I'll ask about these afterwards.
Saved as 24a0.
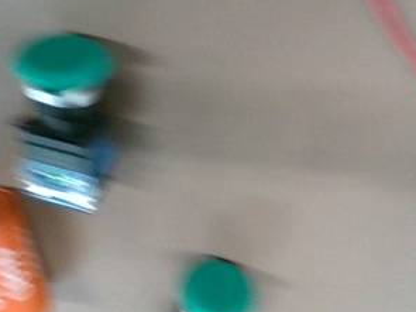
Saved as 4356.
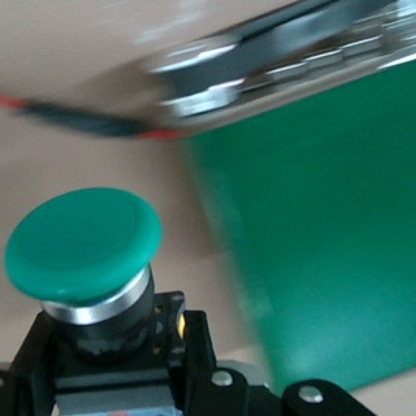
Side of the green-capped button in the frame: left.
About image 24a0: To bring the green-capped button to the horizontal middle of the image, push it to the right.
